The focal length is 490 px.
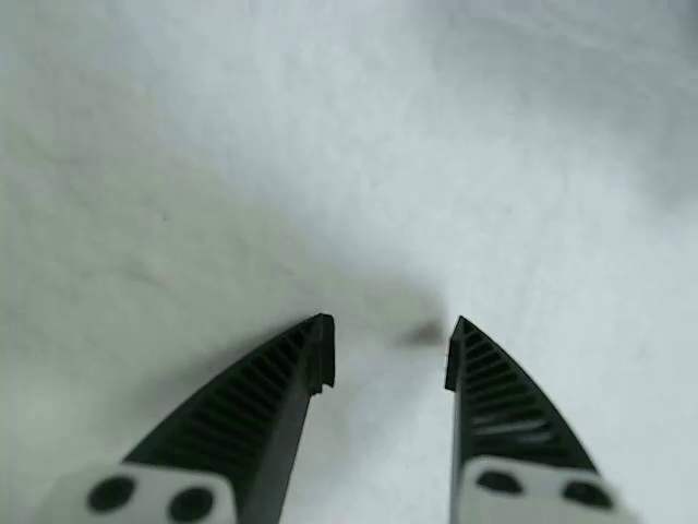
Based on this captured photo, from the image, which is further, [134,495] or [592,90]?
[592,90]

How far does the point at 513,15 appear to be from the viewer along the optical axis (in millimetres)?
124

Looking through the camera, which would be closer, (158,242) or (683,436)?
(158,242)

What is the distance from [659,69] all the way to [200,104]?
119 mm

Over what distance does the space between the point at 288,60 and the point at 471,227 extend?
6.1 cm

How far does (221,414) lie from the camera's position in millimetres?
91

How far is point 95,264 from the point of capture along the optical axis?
0.11 meters

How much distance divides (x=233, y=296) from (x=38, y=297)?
43mm

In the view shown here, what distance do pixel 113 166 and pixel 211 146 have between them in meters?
0.02

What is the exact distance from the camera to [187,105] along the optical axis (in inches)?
4.47

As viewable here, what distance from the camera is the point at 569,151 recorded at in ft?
0.42

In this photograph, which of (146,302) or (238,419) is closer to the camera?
(238,419)

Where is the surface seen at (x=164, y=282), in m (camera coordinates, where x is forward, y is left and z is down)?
(0.116, 0.046, 0.005)

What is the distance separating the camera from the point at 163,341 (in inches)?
4.63

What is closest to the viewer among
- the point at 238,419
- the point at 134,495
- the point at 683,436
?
the point at 134,495

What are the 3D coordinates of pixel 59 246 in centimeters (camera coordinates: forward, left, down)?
(11.2, 6.8, -0.4)

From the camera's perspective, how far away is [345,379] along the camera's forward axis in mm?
126

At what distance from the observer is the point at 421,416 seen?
5.11 inches

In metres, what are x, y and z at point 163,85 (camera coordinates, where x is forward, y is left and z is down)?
(0.112, 0.045, -0.040)

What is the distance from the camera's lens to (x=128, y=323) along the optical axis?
4.56 inches

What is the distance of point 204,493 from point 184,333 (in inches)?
2.15

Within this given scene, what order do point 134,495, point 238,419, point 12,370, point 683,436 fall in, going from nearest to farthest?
point 134,495
point 238,419
point 12,370
point 683,436
